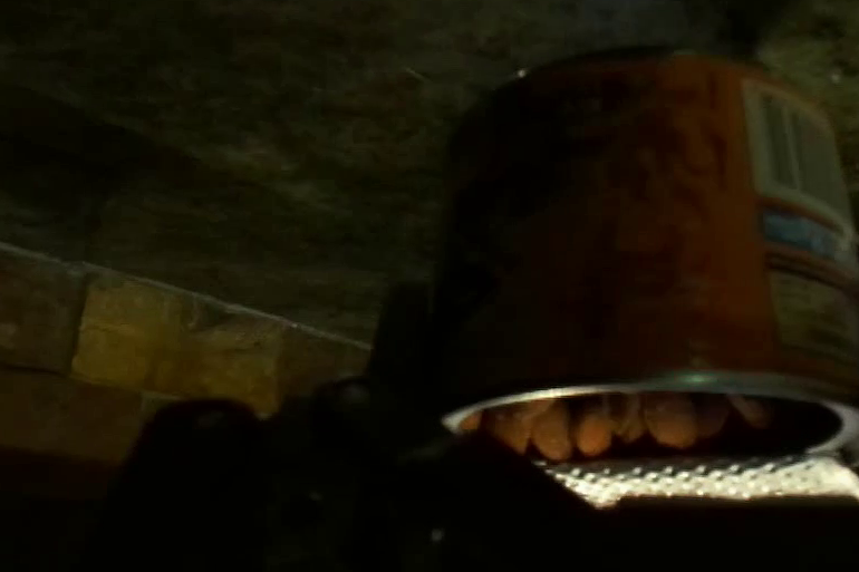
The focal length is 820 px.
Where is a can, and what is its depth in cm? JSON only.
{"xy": [648, 264], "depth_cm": 12.2}
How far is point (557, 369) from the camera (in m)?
0.118
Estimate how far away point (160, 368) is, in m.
0.367
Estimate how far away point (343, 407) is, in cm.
11.2
